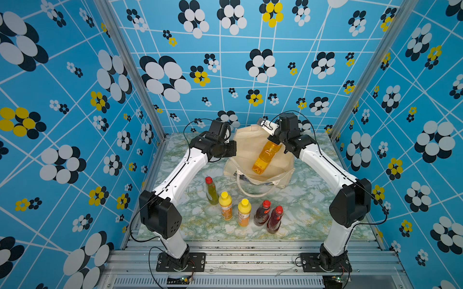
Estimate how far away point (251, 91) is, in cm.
101.6
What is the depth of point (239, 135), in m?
0.889
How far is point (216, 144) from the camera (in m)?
0.603
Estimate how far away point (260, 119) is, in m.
0.750
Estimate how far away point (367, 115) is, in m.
0.943
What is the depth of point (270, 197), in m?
0.938
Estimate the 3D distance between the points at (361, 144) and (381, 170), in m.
0.200
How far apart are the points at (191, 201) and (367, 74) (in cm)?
111.2
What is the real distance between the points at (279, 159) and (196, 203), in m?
0.517
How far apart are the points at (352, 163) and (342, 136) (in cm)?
19.8
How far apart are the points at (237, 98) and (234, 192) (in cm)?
54.5
